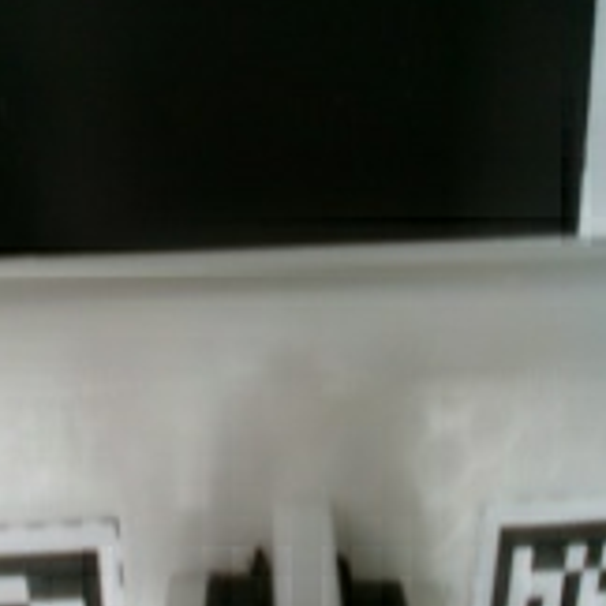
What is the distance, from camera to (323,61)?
127 mm

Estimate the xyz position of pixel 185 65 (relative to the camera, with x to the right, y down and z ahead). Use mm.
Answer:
(-25, -29, 125)

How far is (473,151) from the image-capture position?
5.32 inches

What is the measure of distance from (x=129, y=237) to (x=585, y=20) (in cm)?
10.3

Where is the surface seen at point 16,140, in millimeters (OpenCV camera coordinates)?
(-63, -20, 126)

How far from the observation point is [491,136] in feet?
0.442

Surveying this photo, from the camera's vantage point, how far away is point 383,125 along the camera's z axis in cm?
13.2

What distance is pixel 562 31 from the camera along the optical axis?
130mm

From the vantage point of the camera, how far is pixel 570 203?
14.0 centimetres

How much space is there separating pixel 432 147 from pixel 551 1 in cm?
2.9

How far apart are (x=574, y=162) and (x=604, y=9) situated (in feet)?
0.063

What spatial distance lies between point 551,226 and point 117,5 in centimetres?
10.1

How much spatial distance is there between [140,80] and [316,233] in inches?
1.72

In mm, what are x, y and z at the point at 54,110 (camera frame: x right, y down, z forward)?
(-54, -24, 125)

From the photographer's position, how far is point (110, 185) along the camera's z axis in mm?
131

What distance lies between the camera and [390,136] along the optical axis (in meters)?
0.133

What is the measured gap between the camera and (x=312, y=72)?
128 millimetres

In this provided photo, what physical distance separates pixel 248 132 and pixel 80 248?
0.042 metres
